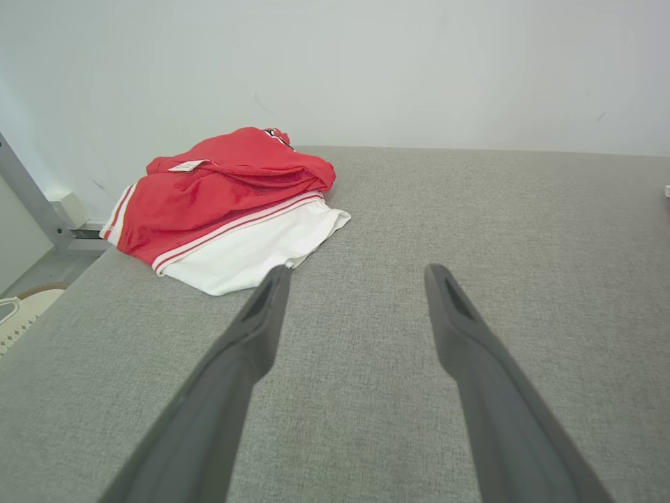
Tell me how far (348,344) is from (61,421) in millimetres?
191

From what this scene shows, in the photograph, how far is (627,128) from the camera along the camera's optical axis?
0.517 metres

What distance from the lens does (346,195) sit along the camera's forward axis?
0.355 meters

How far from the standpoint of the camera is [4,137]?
0.781m

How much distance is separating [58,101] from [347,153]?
26.51 inches

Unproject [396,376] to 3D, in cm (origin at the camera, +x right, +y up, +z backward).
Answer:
(3.8, -7.6, -20.1)

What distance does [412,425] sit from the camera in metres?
0.181

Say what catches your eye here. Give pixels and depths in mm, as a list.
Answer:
- grey metal post (16,182): 741 mm

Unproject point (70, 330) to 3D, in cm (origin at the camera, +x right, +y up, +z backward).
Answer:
(-21.3, -6.4, -27.5)

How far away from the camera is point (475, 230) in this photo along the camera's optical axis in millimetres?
286

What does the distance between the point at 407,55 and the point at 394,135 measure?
12.5cm

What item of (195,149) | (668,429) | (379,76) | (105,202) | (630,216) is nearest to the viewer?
(668,429)

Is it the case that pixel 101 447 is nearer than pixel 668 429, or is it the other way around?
pixel 668 429

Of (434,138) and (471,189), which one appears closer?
(471,189)

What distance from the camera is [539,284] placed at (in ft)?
0.766

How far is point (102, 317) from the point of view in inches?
10.88

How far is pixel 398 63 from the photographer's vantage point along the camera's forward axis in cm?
54.6

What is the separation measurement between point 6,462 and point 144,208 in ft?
0.711
